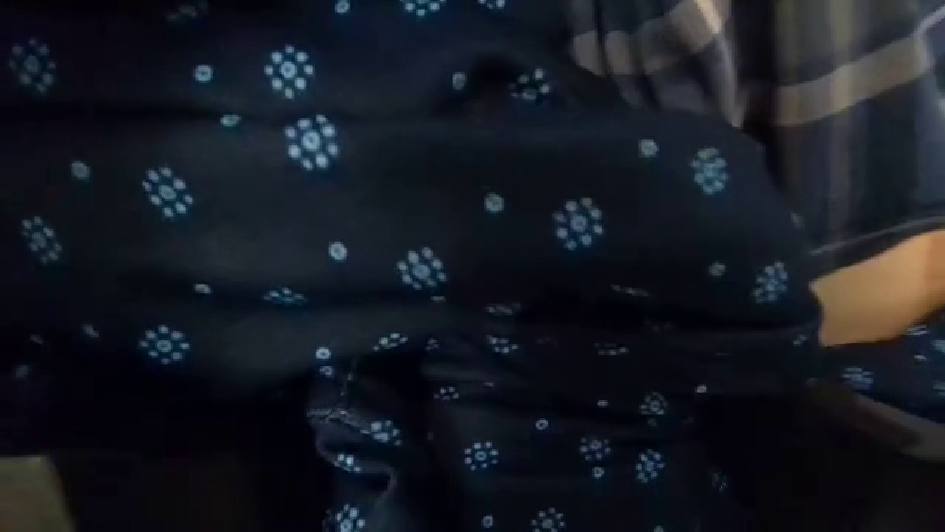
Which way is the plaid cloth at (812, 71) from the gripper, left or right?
right

